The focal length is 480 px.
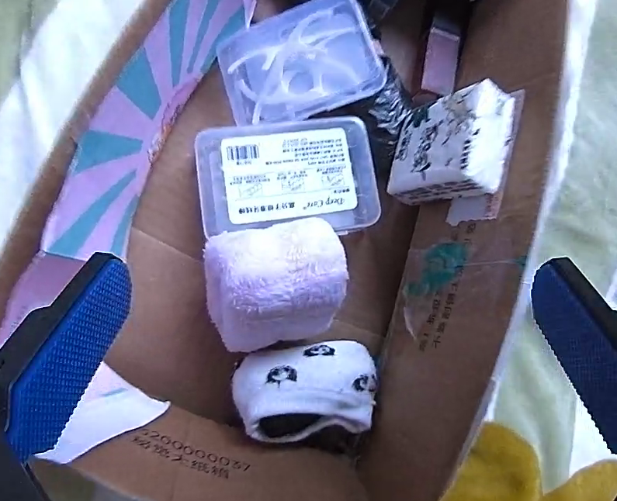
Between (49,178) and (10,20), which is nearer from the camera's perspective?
(49,178)

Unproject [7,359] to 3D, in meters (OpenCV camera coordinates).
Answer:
(-0.055, 0.024, 0.074)

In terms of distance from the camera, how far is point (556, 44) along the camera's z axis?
182mm

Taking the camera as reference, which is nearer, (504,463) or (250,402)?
(250,402)

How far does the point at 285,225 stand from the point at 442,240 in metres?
0.078

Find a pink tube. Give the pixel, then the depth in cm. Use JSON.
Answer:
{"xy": [441, 57], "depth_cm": 25.0}

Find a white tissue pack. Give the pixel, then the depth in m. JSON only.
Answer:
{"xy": [450, 143], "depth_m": 0.202}

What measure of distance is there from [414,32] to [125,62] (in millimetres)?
186

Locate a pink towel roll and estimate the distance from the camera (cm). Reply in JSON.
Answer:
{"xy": [275, 286], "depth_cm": 17.8}

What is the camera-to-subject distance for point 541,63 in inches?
7.45

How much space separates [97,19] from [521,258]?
25.2 centimetres

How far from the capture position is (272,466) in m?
0.201

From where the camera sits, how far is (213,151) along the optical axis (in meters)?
0.218

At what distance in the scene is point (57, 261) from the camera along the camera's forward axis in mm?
158

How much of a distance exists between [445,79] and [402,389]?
16.9 centimetres

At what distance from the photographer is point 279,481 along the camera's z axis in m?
0.189

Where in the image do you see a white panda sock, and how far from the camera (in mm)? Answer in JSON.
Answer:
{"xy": [306, 383], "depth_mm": 209}

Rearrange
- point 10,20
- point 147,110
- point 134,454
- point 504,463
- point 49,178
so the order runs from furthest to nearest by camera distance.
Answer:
point 504,463, point 10,20, point 147,110, point 134,454, point 49,178

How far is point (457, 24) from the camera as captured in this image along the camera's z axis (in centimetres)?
25.5

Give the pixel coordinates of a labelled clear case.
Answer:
(287, 177)

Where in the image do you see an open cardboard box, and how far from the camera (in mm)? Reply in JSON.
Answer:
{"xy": [497, 146], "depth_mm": 193}

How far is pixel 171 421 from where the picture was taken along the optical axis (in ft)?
0.676

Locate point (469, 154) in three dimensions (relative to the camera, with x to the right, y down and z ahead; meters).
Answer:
(0.067, -0.038, 0.190)
